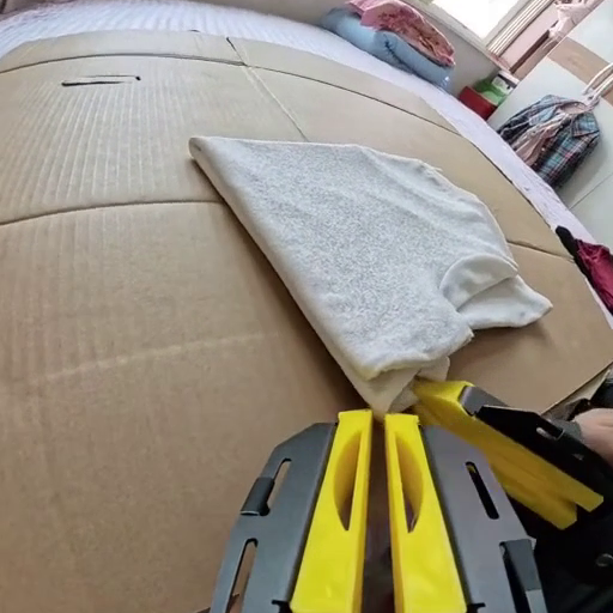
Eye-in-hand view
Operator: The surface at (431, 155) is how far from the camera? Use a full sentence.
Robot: From the viewpoint of this photo, the surface at (431, 155) is 0.905 m away.
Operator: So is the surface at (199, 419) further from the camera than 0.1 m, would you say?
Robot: Yes.
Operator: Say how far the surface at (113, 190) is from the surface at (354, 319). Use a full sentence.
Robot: A string stretched from the surface at (113, 190) to the surface at (354, 319) would measure 0.314 m.
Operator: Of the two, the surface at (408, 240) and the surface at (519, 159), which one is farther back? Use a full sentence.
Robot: As for the surface at (408, 240) and the surface at (519, 159), the farther away is the surface at (519, 159).
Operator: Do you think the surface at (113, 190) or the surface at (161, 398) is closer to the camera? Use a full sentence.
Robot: Of the surface at (113, 190) and the surface at (161, 398), the shallower in depth is the surface at (161, 398).
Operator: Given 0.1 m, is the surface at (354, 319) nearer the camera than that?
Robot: No.
